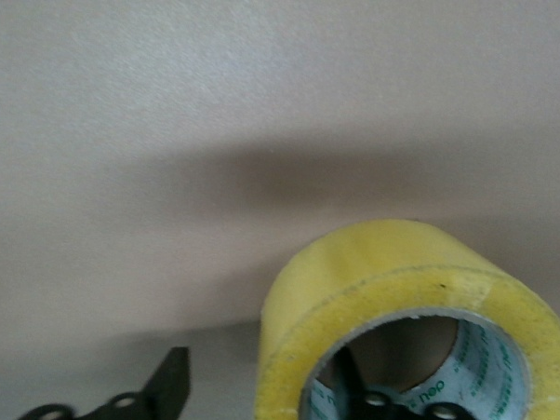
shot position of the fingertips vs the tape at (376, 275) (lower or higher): Lower.
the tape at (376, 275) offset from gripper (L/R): 0.04 m to the right.
